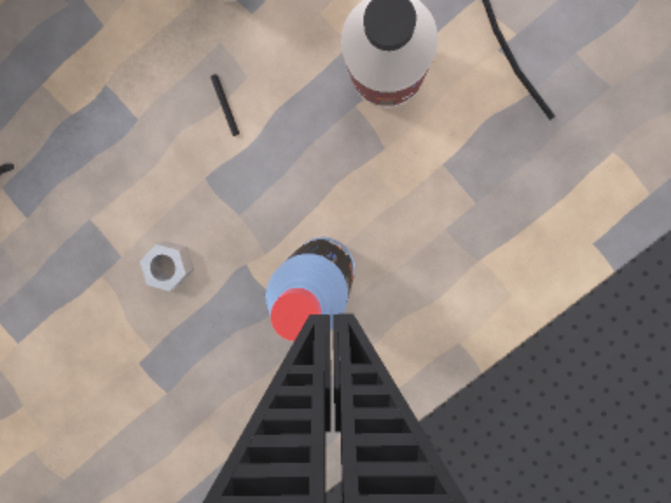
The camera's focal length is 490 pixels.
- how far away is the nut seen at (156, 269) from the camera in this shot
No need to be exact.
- 453 millimetres
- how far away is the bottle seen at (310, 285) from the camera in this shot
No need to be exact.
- 323 millimetres
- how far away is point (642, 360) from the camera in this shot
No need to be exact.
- 1054 millimetres
